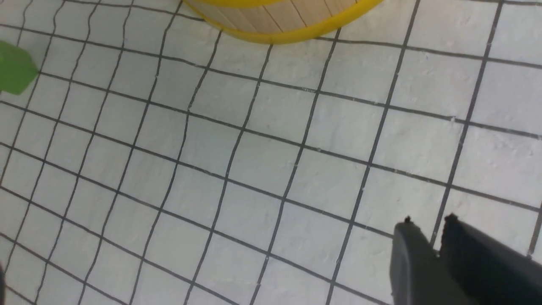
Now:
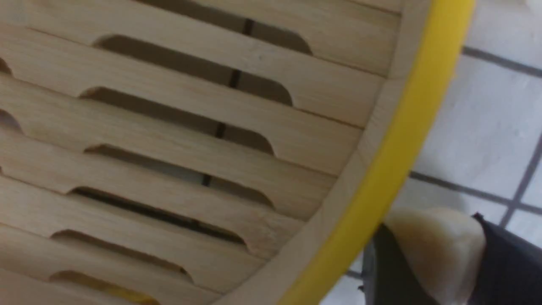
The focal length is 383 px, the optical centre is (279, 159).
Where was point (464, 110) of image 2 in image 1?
out of view
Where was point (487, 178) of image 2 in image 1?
out of view
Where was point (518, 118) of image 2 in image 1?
out of view
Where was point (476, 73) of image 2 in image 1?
out of view
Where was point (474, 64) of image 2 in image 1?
out of view
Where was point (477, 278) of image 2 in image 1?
on the gripper
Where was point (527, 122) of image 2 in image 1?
out of view
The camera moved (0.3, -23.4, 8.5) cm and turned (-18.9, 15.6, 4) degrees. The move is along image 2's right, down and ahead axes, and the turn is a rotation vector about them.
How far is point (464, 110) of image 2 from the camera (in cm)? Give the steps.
Same point in image 1: out of view, so can't triangulate
Estimated depth ~ 12.1 cm
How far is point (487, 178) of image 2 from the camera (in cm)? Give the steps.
Same point in image 1: out of view, so can't triangulate
Estimated depth ~ 12.4 cm
